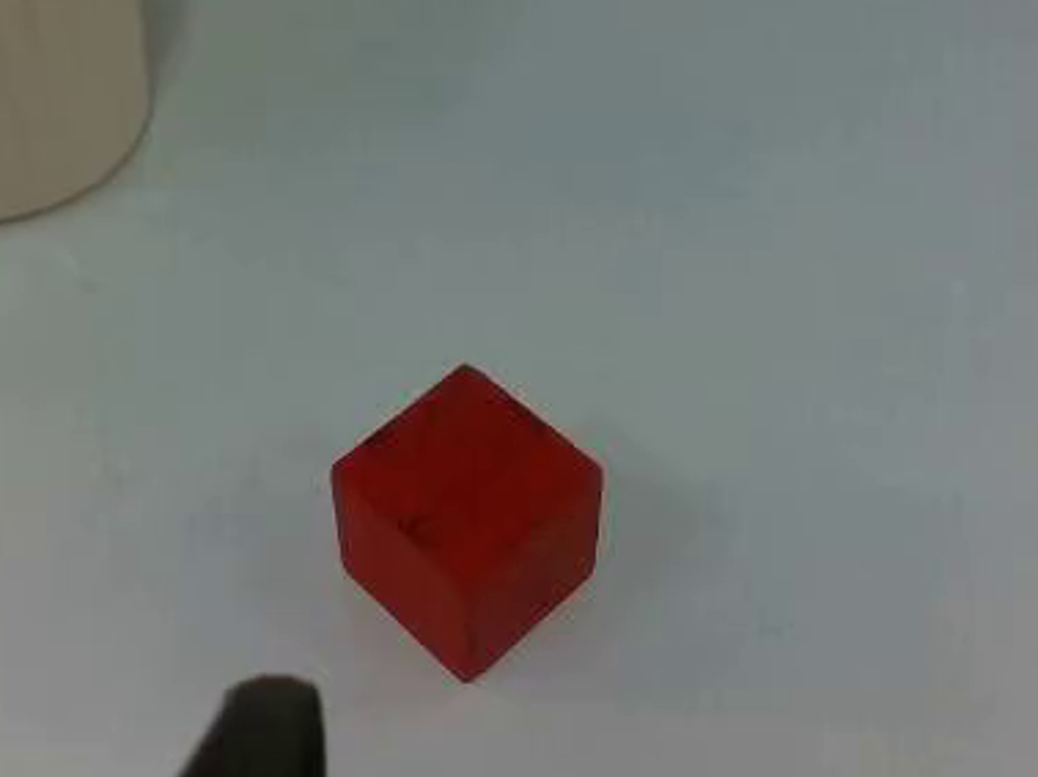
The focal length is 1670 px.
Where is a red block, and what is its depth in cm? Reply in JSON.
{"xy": [468, 520], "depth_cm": 39.9}
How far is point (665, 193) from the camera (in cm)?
53.3
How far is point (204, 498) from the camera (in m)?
0.467
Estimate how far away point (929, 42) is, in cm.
57.3
